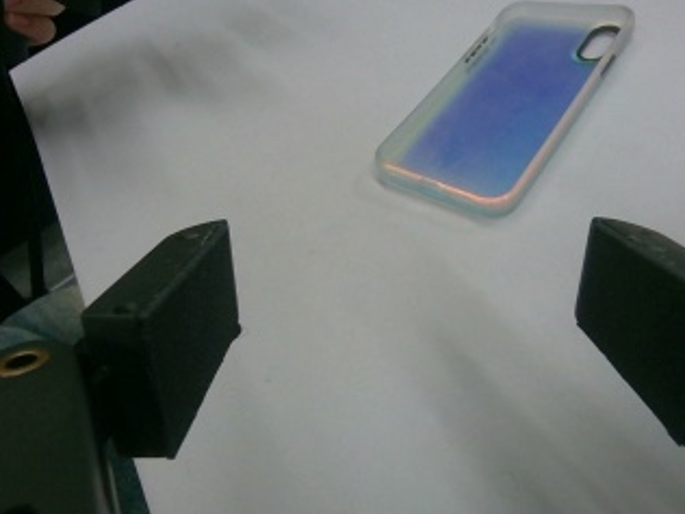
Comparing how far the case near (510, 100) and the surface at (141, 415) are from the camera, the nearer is the surface at (141, 415).
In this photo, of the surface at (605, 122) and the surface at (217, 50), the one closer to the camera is the surface at (605, 122).
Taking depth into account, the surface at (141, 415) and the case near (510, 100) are 224 mm apart.
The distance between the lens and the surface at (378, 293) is 191 mm.
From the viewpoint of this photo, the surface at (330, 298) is 198 mm away.
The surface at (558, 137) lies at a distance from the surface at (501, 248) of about 66 mm.
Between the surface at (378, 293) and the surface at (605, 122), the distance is 131 mm.
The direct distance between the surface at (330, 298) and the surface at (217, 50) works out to 262 mm.
